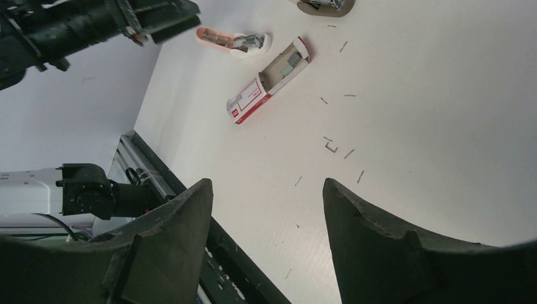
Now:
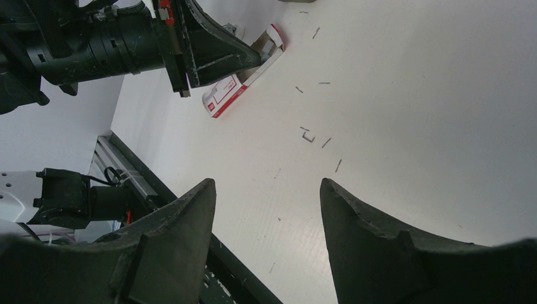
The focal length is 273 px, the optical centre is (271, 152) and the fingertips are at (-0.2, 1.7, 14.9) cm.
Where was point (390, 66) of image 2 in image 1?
[417, 82]
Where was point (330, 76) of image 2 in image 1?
[355, 89]
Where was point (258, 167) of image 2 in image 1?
[278, 174]
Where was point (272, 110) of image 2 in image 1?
[295, 119]
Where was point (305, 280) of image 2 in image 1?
[321, 288]
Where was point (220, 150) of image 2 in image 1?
[242, 156]
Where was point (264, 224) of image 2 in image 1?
[282, 230]
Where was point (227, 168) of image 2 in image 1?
[247, 174]
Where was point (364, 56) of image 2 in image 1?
[391, 71]
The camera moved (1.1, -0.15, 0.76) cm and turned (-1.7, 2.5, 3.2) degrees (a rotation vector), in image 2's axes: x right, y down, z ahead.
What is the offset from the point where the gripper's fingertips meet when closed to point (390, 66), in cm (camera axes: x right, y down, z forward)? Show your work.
In image 1: (417, 82)
Lens distortion: small
With the camera's turn undone = (417, 82) rotated by (1.7, -2.5, -3.2) degrees = (399, 67)
Parallax in x = 399 - 390 = 9 px, too small to triangulate
Depth ~ 22.0 cm
Right of the camera = (x - centre x) * depth / focal length = (390 - 271) * 22.0 / 273 = 9.6 cm
Down from the camera = (y - centre y) * depth / focal length = (66 - 152) * 22.0 / 273 = -6.9 cm
Offset = (right, down, depth) - fingertips = (9.6, -6.9, 22.0) - (-0.2, 1.7, 14.9) = (9.8, -8.6, 7.1) cm
Between the fingers? no
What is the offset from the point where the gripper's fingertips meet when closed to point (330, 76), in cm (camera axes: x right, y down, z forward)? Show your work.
In image 1: (355, 89)
Lens distortion: small
With the camera's turn undone = (355, 89) rotated by (1.7, -2.5, -3.2) degrees = (339, 77)
Parallax in x = 339 - 330 = 9 px, too small to triangulate
Depth ~ 25.9 cm
Right of the camera = (x - centre x) * depth / focal length = (330 - 271) * 25.9 / 273 = 5.6 cm
Down from the camera = (y - centre y) * depth / focal length = (76 - 152) * 25.9 / 273 = -7.2 cm
Offset = (right, down, depth) - fingertips = (5.6, -7.2, 25.9) - (-0.2, 1.7, 14.9) = (5.8, -8.9, 11.0) cm
Between the fingers? no
